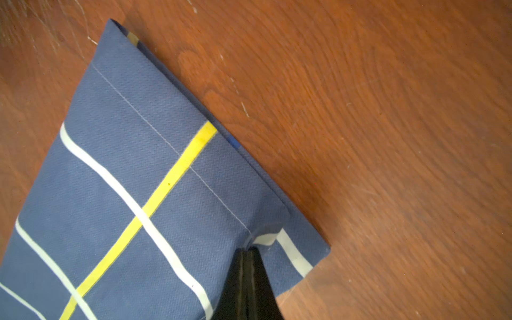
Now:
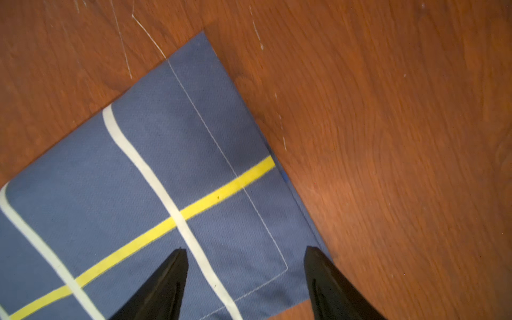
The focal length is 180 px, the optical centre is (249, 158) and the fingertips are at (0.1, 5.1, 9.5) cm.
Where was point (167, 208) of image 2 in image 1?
[131, 207]
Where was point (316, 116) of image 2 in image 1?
[274, 62]
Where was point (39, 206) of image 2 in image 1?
[38, 224]
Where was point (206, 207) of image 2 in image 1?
[162, 197]
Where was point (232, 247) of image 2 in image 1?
[200, 240]
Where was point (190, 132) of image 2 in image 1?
[124, 121]
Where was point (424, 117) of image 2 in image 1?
out of view
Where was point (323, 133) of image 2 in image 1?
[288, 80]
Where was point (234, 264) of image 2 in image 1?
[206, 260]
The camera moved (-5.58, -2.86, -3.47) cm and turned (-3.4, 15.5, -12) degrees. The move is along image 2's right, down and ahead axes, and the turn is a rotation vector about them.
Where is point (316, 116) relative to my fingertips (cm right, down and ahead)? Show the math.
Same point in image 1: (274, 62)
Lens distortion: small
Without the rotation = (274, 62) rotated by (3.4, -15.5, 12) degrees = (246, 52)
Disparity in x = 246 - 316 = -70 px
Pixels from centre = 246 - 249 = -3 px
Depth = (focal length * move right - pixels from centre * move ahead) / disparity = (180 * (-5.58) - (-3) * (-3.47)) / (-70) = (-1004.4 - 10.41) / (-70) = -1014.81 / (-70) = 14.5 cm
Right of the camera ~ 5.4 cm
Down from the camera ~ -3.1 cm
From the fingertips = (right, down, depth) - fingertips = (5.4, -3.1, 14.5) - (0.1, 5.1, 9.5) = (5.3, -8.2, 5.0) cm
Between the fingers? no
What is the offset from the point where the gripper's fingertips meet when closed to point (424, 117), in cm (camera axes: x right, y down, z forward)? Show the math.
Same point in image 1: out of view, so can't triangulate
Depth by eye ~ 13.8 cm
Right of the camera ~ 13.5 cm
Down from the camera ~ -2.9 cm
From the fingertips = (right, down, depth) - fingertips = (13.5, -2.9, 13.8) - (0.1, 5.1, 9.5) = (13.4, -8.0, 4.3) cm
Between the fingers? no
